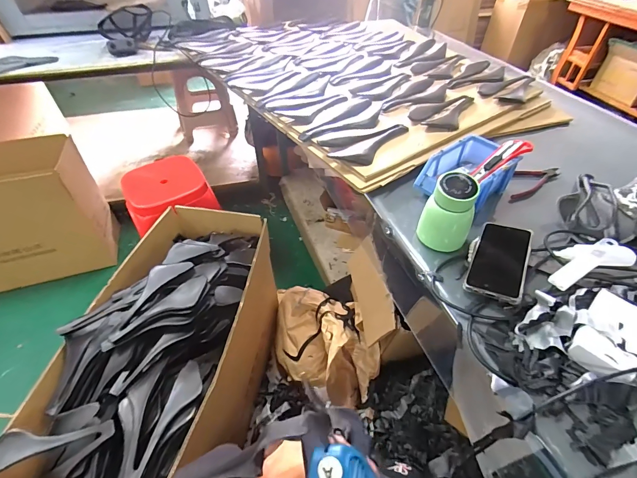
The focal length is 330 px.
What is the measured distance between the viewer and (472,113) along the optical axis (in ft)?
2.78

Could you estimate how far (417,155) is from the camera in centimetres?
72.8

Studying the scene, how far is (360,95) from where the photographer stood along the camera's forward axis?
0.95m

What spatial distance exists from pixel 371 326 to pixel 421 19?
60.01 inches

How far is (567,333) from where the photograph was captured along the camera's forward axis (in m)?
0.45

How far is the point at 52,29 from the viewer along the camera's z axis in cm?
166.8

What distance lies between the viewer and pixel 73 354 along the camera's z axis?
74.5 centimetres

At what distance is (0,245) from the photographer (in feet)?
5.01

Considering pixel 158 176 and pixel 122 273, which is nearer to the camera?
pixel 122 273

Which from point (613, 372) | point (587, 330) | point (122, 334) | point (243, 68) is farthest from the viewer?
point (243, 68)

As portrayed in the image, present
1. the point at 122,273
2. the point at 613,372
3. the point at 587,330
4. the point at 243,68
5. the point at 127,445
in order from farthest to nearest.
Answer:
the point at 243,68 > the point at 122,273 > the point at 127,445 > the point at 587,330 > the point at 613,372

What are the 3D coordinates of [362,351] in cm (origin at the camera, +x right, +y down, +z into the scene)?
(14.3, 36.1, 105.9)

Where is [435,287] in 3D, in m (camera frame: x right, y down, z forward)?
(0.187, 0.077, 0.527)

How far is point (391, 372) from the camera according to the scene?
3.380 ft

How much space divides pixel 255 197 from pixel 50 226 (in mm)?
1019

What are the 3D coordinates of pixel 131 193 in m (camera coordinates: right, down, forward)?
(-0.714, -0.176, 1.254)

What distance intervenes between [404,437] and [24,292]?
1.98 metres

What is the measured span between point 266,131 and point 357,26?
0.67 m

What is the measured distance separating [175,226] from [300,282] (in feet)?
2.55

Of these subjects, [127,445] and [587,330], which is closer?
[587,330]

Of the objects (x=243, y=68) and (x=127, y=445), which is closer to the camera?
(x=127, y=445)

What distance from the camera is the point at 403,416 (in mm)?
983

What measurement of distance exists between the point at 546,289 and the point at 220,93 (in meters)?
2.23
